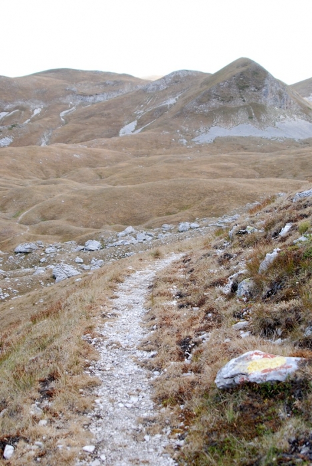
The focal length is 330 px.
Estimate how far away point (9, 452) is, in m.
5.793
